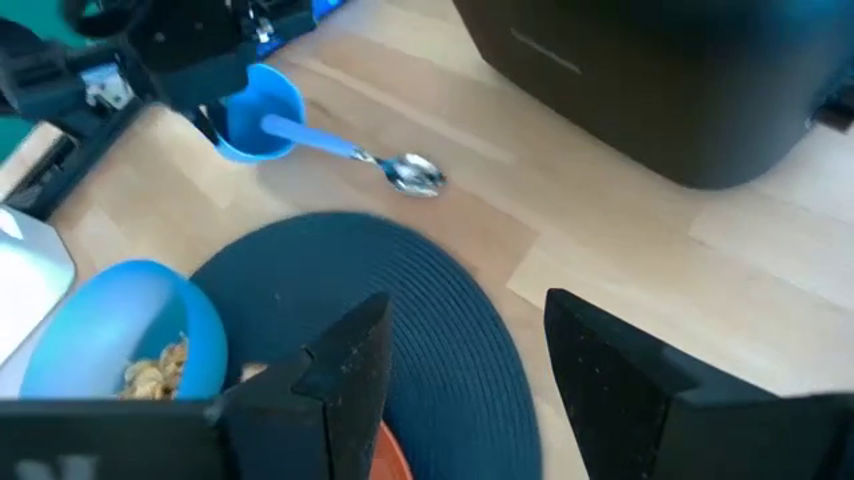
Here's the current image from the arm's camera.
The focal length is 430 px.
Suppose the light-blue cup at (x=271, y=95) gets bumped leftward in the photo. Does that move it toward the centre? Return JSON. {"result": "no"}
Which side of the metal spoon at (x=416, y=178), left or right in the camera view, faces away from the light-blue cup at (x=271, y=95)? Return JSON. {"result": "right"}
